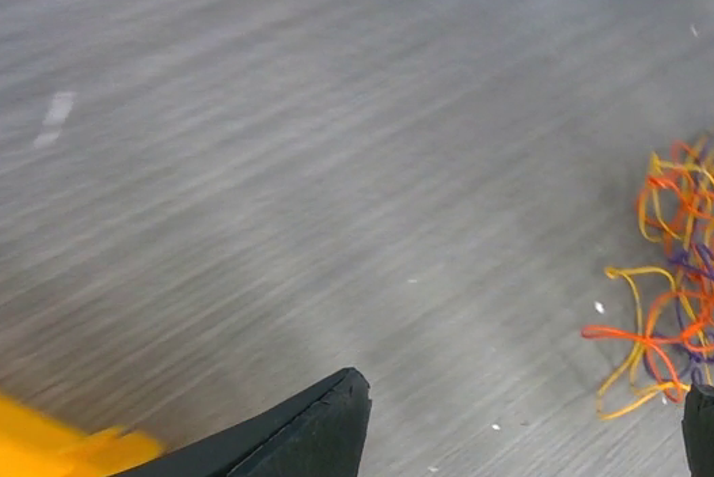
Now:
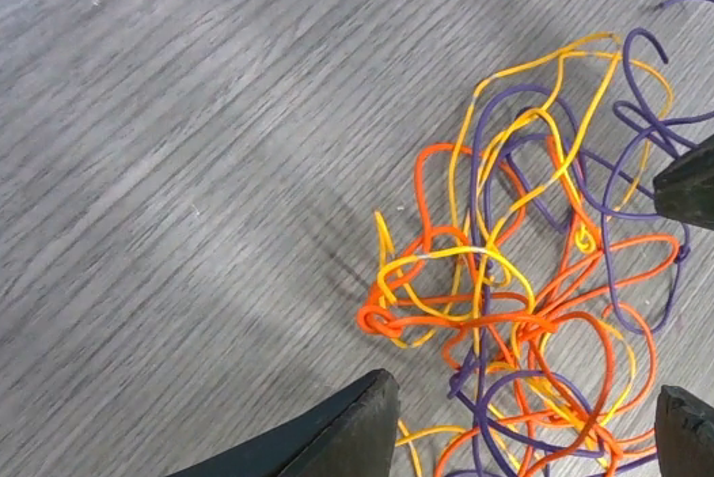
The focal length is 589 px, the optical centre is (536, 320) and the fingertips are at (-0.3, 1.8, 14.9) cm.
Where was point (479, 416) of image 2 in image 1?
[683, 288]
